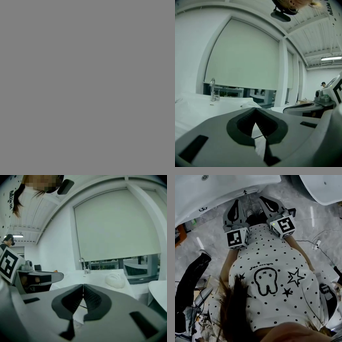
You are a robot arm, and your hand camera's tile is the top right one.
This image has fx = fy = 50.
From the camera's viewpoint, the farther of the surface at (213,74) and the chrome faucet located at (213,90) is the surface at (213,74).
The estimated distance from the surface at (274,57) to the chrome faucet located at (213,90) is 1450 millimeters.
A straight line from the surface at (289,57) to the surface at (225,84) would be 2309 millimeters long.
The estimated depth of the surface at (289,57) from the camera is 1749 millimeters.
